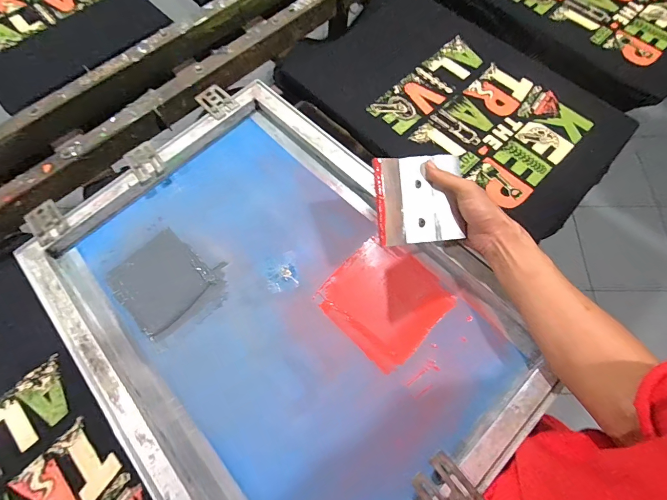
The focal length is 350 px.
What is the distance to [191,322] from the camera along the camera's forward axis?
1.799ft

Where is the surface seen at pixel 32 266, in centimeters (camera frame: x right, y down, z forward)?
(-47.4, 2.6, 58.3)

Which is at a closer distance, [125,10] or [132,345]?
[132,345]

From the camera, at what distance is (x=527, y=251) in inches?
16.52

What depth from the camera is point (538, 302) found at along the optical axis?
40.7cm

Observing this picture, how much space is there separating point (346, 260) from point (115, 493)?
0.45 meters

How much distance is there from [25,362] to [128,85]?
60.2cm

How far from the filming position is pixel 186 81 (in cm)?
70.1

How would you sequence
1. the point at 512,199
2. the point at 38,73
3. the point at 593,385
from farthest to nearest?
the point at 38,73, the point at 512,199, the point at 593,385

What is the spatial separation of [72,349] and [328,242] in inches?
15.63

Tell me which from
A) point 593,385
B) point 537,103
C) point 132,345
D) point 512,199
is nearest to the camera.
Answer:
point 593,385

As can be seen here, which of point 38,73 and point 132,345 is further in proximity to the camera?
point 38,73

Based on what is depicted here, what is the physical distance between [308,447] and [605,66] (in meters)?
0.96

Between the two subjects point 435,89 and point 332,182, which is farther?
point 435,89

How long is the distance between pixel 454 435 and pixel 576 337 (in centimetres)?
19.1

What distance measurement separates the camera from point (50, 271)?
58.0 centimetres

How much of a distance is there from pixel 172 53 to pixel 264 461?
0.80 metres

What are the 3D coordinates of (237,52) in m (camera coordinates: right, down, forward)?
(-0.197, -0.412, 0.725)

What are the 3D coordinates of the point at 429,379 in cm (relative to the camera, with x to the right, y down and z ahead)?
(13.1, 17.4, 47.3)

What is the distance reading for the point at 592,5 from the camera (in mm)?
762

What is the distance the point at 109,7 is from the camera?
0.86 m

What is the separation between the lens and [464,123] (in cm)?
67.5

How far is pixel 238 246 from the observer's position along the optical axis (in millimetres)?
581
